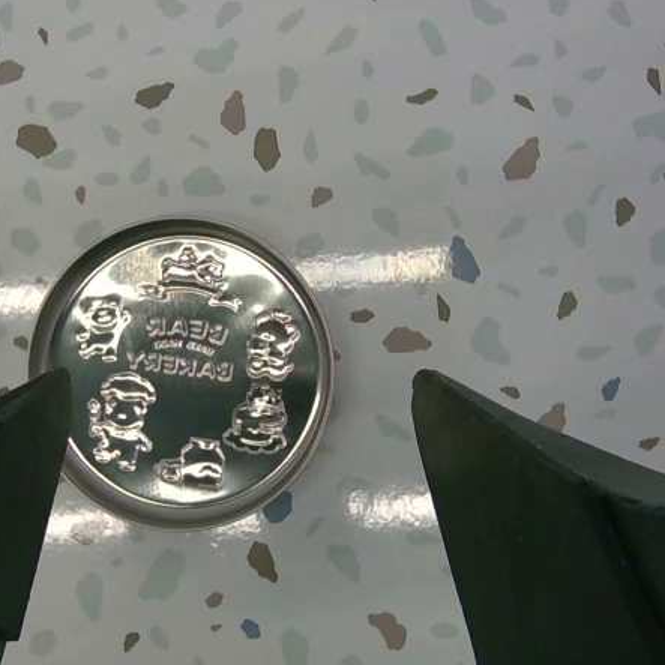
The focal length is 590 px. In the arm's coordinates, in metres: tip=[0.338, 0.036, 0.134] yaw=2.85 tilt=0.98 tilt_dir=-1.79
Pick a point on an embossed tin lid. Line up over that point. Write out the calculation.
Embossed tin lid: pixel (185, 330)
Going straight down, the gripper lands at: (271, 380)
Gap right in the image ≈ -0.039 m
Gap up in the image ≈ 0.023 m
Image right, in the arm's axes = (cos(yaw), sin(yaw)) = (cos(2.85), sin(2.85)) = (-0.958, 0.287)
Image up, in the arm's axes = (-sin(yaw), cos(yaw)) = (-0.287, -0.958)
Move = gap right × image right + gap up × image up = -0.039 × (-0.958, 0.287) + 0.023 × (-0.287, -0.958) = (0.031, -0.033) m
New position = tip + move = (0.338, 0.036) + (0.031, -0.033) = (0.369, 0.003) m
Length of the move = √(0.031² + (-0.033)²) = 0.045 m
Already lined up (within 0.02 m)? 0.045 ≥ 0.02, so no
